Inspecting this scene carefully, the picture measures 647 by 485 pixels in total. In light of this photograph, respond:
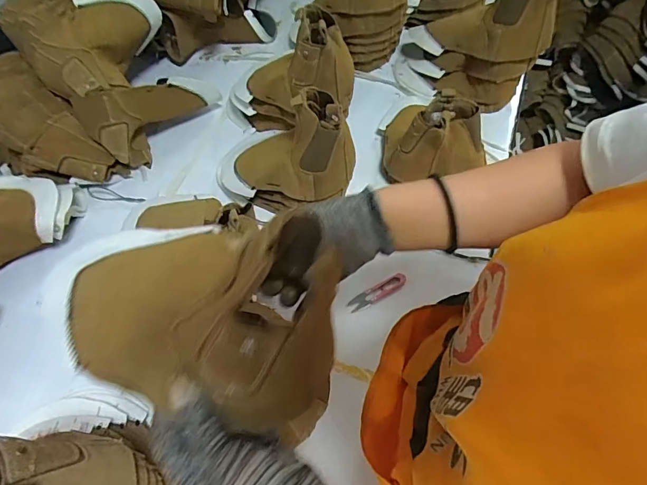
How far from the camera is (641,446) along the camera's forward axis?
160mm

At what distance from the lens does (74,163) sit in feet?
2.460

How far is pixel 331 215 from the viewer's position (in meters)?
0.352

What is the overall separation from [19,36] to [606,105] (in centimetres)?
195.2

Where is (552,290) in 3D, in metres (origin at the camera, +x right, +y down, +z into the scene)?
(0.129, 0.027, 0.234)

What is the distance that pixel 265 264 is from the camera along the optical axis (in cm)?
23.6

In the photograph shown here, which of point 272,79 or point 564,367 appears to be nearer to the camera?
point 564,367

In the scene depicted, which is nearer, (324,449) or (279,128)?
(324,449)

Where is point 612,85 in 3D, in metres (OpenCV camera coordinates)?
(1.131, -0.614, 1.631)

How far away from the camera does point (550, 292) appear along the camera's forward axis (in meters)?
0.236

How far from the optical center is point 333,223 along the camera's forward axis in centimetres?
35.0

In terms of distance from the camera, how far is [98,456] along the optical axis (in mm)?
384

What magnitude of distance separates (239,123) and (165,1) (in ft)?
0.941

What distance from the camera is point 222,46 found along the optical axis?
100.9 centimetres

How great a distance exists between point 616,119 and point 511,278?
0.491 feet

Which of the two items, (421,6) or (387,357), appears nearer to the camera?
(387,357)

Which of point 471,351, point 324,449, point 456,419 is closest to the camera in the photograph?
point 456,419

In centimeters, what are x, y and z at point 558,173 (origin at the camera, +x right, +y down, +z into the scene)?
(19.8, -5.8, 35.0)

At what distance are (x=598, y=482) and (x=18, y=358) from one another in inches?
32.98

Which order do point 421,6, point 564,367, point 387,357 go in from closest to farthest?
point 564,367 < point 387,357 < point 421,6

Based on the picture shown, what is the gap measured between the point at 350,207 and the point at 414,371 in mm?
194

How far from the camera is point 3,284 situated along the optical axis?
2.313 feet

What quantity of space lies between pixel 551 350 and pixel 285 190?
0.531 meters
